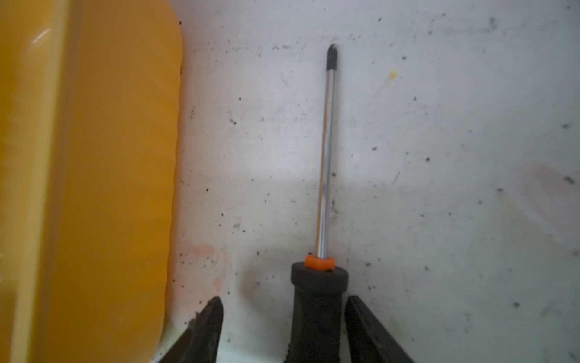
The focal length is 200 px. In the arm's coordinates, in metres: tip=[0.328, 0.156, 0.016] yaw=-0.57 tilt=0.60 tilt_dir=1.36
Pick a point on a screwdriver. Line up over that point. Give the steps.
Screwdriver: at (319, 279)
Where the gripper would land: (289, 296)
Gap right in the image ~ 0.016 m
Gap up in the image ~ 0.015 m
Image right, in the arm's axes = (cos(yaw), sin(yaw)) = (cos(-0.57), sin(-0.57)) = (0.842, -0.540)
Image up, in the arm's axes = (-sin(yaw), cos(yaw)) = (0.540, 0.842)
Move = gap right * image right + gap up * image up = 0.016 * (0.842, -0.540) + 0.015 * (0.540, 0.842) = (0.022, 0.004) m
New position = tip + move = (0.328, 0.156) + (0.022, 0.004) = (0.350, 0.160) m
Distance to move = sqrt(0.022**2 + 0.004**2) = 0.022 m
Lined up before moving (within 0.02 m)? 0.022 >= 0.02, so no
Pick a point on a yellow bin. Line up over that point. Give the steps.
Yellow bin: at (87, 266)
Where the gripper would land: (289, 296)
Gap right in the image ~ -0.059 m
Gap up in the image ~ 0.023 m
Image right, in the arm's axes = (cos(yaw), sin(yaw)) = (cos(-0.57), sin(-0.57)) = (0.842, -0.540)
Image up, in the arm's axes = (-sin(yaw), cos(yaw)) = (0.540, 0.842)
Move = gap right * image right + gap up * image up = -0.059 * (0.842, -0.540) + 0.023 * (0.540, 0.842) = (-0.037, 0.051) m
New position = tip + move = (0.328, 0.156) + (-0.037, 0.051) = (0.291, 0.207) m
Distance to move = sqrt((-0.037)**2 + 0.051**2) = 0.063 m
Lined up before moving (within 0.02 m)? 0.063 >= 0.02, so no
